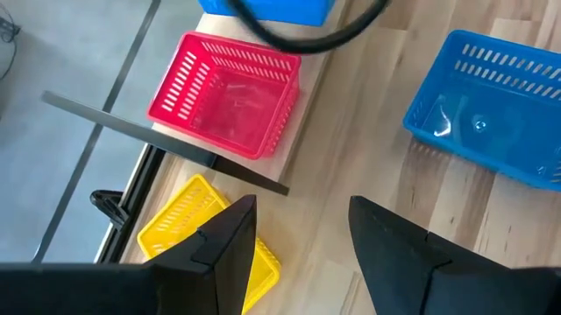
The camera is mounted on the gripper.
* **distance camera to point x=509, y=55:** 27 cm
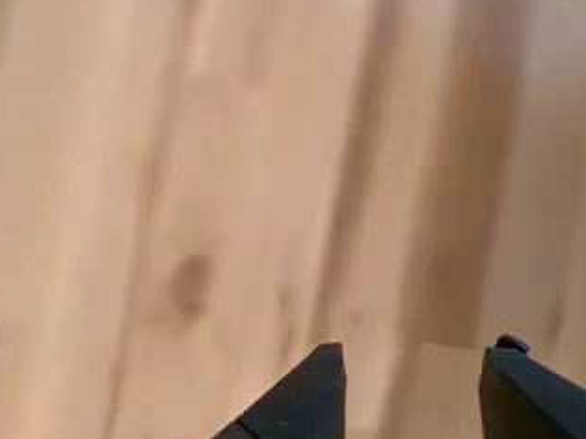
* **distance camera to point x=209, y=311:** 31 cm
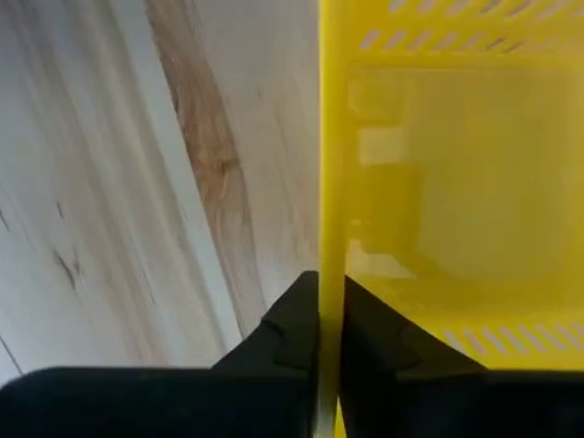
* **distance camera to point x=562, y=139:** 14 cm
